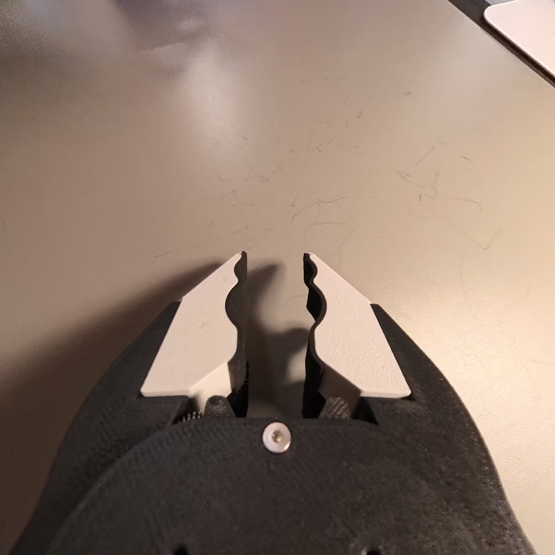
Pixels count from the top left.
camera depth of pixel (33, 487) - 12.3 centimetres
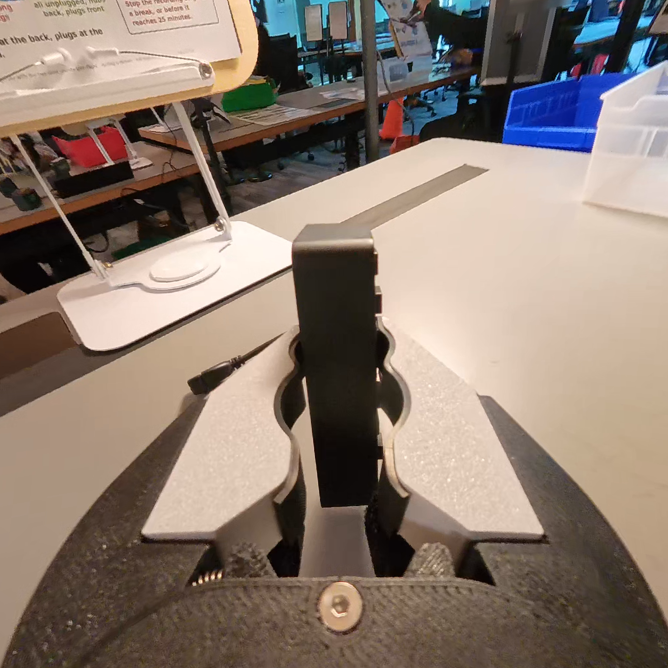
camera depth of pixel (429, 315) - 29.7 centimetres
